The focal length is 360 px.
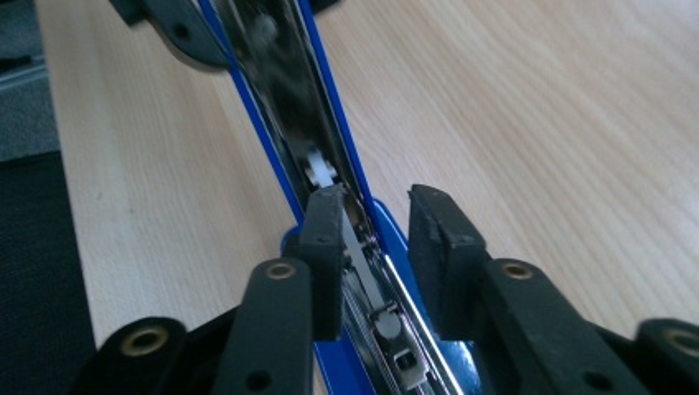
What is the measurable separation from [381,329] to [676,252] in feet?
0.459

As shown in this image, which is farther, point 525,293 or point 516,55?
point 516,55

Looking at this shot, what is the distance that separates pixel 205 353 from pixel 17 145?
114.8 cm

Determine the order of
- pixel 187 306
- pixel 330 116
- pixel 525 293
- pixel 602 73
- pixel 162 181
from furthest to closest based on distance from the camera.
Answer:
pixel 602 73 > pixel 162 181 > pixel 187 306 > pixel 330 116 > pixel 525 293

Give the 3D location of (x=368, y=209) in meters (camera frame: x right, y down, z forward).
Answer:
(0.007, 0.004, 0.125)

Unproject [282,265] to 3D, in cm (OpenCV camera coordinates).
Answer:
(-1.3, 1.4, 7.1)

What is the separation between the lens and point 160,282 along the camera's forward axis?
0.151 m

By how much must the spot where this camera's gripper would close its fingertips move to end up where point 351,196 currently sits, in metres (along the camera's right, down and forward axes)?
(-0.008, -0.007, 0.009)

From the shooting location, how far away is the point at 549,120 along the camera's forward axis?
0.597ft

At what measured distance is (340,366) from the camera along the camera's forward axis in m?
0.127

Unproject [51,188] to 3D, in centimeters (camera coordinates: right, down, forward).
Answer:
(-17.7, -0.5, 21.2)

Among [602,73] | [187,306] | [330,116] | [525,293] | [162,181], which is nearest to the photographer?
[525,293]

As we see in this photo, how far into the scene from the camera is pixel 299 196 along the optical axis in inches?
4.88

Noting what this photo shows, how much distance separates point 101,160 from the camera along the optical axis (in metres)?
0.174

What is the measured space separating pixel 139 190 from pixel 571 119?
216mm

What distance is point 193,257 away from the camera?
155mm

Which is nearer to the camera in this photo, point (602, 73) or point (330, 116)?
point (330, 116)

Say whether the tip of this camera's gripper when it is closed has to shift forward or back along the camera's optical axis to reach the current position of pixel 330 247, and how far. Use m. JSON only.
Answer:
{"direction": "back", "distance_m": 0.039}

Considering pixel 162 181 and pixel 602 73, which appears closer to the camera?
pixel 162 181

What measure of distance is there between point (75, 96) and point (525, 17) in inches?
10.08

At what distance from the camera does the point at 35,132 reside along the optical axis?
89.1cm

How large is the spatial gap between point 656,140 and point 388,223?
145 mm

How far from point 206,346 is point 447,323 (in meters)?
0.050

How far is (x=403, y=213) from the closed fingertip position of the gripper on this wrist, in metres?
0.053

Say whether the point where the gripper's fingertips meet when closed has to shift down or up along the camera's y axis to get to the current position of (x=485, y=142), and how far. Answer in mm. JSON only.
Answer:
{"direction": "up", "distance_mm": 34}

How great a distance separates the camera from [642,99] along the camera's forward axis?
7.35 inches

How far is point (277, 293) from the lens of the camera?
0.207 ft
